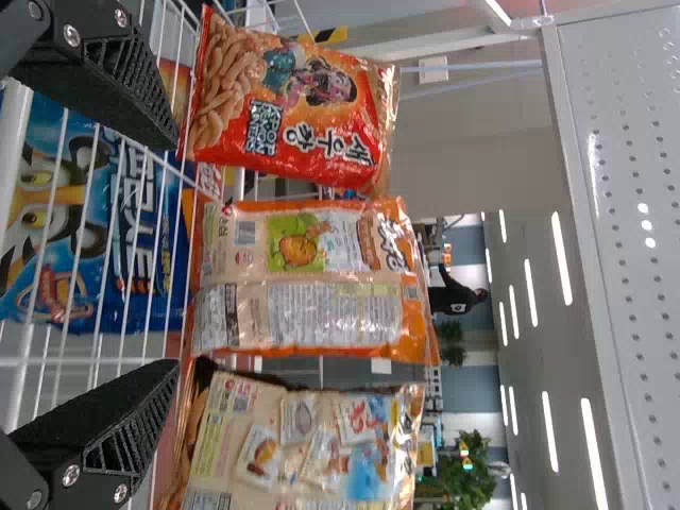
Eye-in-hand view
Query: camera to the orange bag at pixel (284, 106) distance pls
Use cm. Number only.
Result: 40.6
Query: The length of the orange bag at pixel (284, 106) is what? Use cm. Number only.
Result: 20.2
